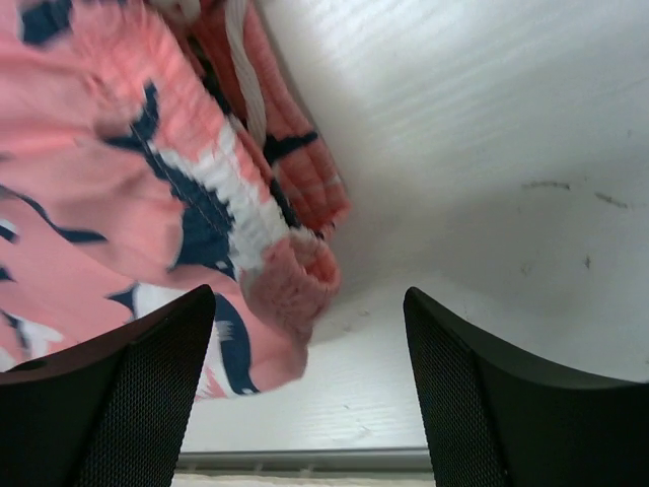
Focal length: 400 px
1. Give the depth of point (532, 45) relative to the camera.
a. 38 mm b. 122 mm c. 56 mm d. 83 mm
b. 122 mm
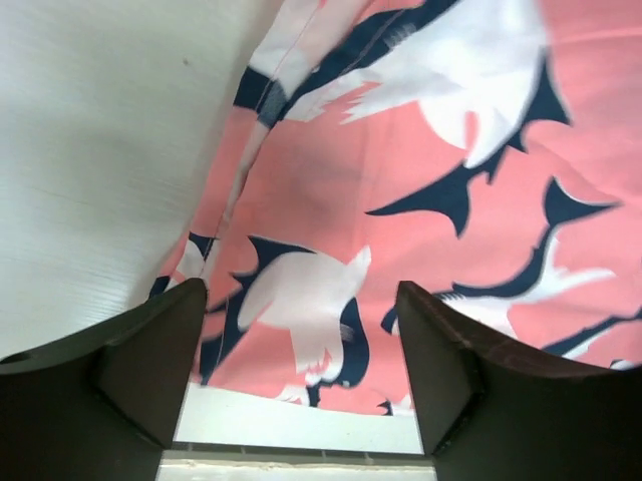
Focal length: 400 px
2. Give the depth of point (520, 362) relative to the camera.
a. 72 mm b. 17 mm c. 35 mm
a. 72 mm
